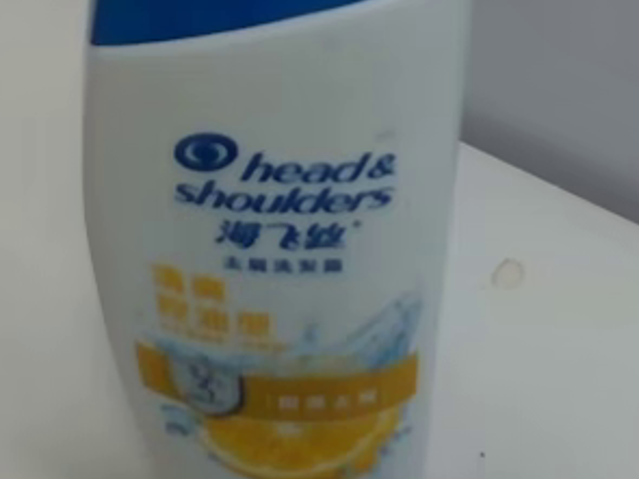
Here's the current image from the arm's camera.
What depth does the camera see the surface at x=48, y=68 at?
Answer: Its depth is about 40.2 cm.
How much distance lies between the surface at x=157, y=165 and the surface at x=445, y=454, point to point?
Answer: roughly 13.8 cm
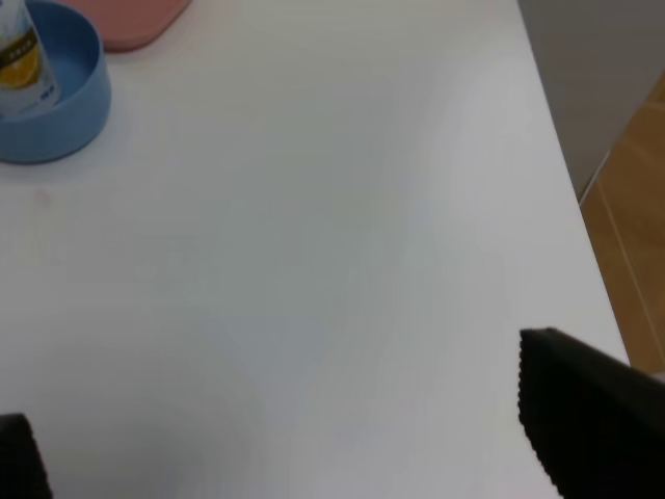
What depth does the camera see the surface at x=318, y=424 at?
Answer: Its depth is about 34.0 cm.
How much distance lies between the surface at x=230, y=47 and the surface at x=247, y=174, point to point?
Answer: roughly 12.2 cm
